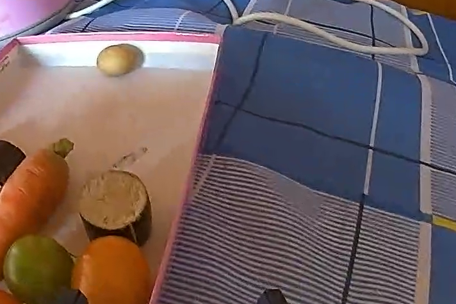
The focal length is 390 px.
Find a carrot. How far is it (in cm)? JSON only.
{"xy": [32, 194], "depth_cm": 19.3}
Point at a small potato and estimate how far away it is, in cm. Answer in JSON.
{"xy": [121, 58], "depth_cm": 29.2}
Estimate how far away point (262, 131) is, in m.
0.251
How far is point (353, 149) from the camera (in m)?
0.236
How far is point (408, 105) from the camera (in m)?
0.251
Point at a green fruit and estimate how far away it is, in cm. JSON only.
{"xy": [39, 266], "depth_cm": 16.0}
